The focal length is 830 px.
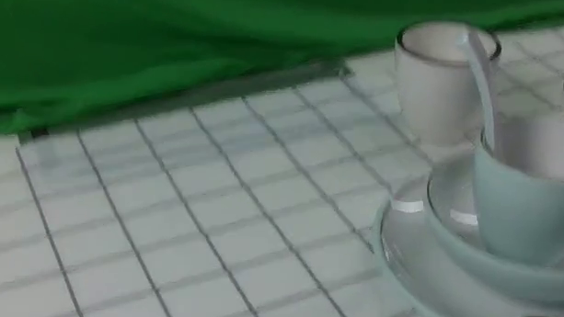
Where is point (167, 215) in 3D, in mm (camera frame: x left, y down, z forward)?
(85, 43, 615)

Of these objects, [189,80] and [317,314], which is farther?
[189,80]

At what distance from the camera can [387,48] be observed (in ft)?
2.69

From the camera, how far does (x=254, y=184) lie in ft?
2.14

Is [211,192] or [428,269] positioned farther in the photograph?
[211,192]

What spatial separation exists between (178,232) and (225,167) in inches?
3.67

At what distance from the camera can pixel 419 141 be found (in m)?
0.71

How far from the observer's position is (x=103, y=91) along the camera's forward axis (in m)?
0.72

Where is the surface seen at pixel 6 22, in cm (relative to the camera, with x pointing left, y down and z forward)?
(22.0, -10.9, 66.0)

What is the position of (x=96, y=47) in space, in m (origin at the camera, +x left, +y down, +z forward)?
(0.157, -0.094, 0.698)

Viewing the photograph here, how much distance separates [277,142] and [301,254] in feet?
0.51

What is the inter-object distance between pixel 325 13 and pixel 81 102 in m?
0.23

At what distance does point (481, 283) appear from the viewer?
51.1 centimetres

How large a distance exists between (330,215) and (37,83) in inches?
10.90

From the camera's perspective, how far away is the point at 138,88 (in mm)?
723

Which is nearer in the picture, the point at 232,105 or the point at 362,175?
the point at 362,175

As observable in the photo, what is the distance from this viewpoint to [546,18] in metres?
0.88

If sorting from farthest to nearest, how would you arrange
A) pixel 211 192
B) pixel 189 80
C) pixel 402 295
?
pixel 189 80 > pixel 211 192 > pixel 402 295

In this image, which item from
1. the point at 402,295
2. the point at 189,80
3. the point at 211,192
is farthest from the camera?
the point at 189,80

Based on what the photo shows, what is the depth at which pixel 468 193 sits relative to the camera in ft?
1.81

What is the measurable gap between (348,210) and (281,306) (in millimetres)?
118

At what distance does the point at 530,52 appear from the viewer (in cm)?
86.3
